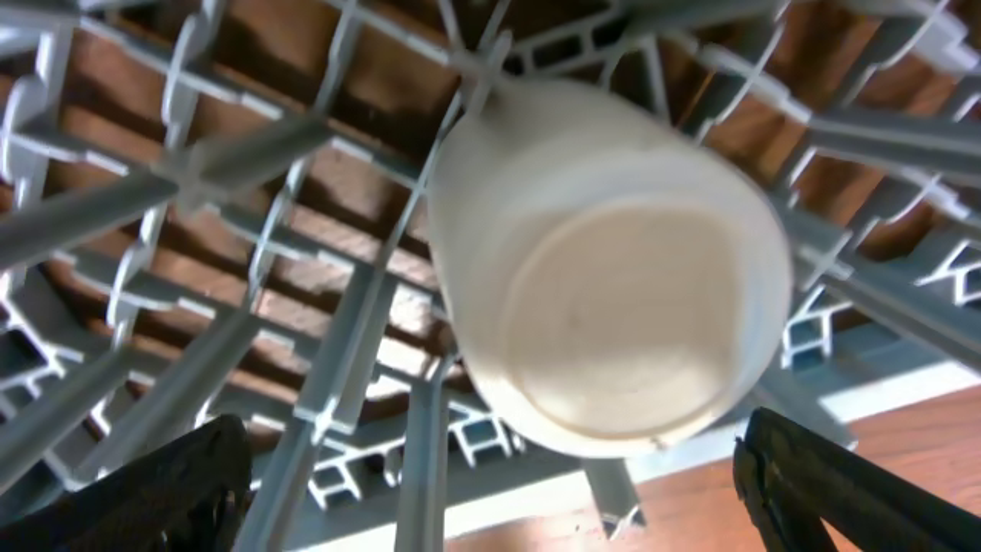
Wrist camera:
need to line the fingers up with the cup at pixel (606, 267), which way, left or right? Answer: Right.
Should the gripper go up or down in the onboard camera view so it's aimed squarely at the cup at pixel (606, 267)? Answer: Up.
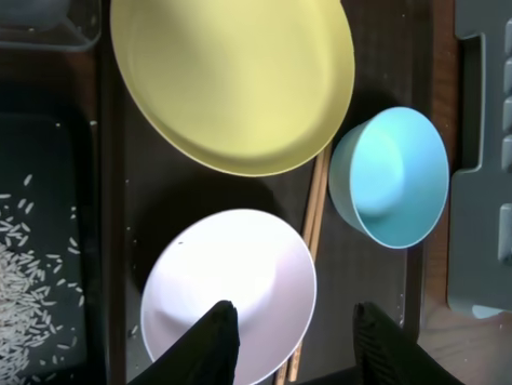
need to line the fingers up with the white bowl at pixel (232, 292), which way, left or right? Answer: Left.
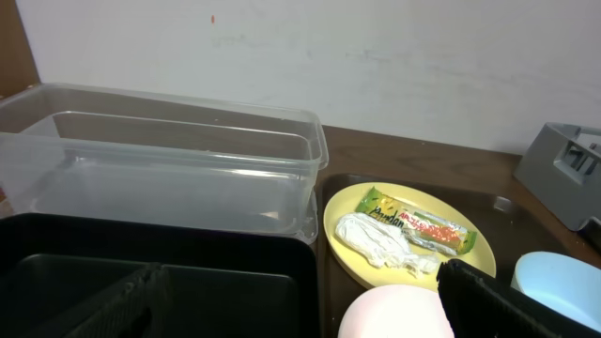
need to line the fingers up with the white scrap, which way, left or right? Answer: Right.
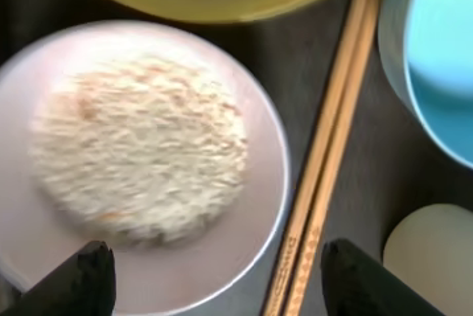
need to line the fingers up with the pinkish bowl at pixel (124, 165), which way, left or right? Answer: Left.
